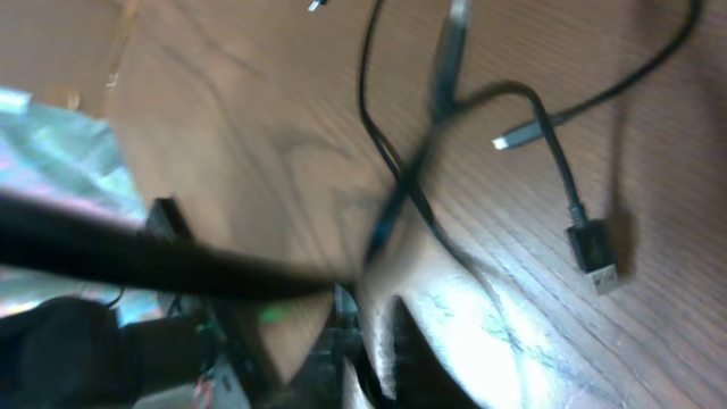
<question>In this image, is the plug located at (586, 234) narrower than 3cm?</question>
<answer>Yep.</answer>
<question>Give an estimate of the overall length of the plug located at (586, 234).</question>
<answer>Approximately 3.4cm.</answer>
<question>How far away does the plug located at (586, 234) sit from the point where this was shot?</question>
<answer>Approximately 17.7cm.</answer>
